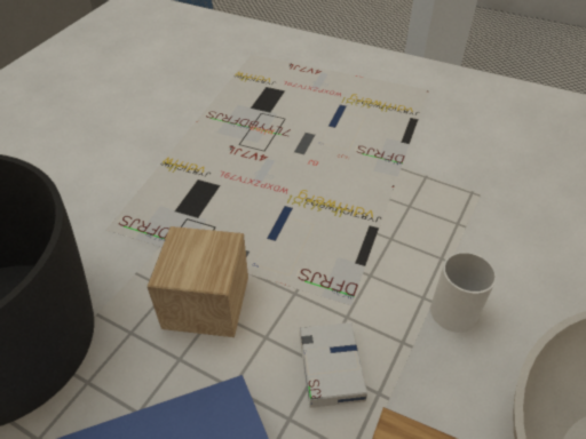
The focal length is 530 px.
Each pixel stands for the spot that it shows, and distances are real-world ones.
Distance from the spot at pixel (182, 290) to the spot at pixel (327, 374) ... 10.6 cm
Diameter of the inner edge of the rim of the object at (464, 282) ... 3.2 cm
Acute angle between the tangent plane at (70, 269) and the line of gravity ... 5 degrees
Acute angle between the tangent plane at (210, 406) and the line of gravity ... 62 degrees
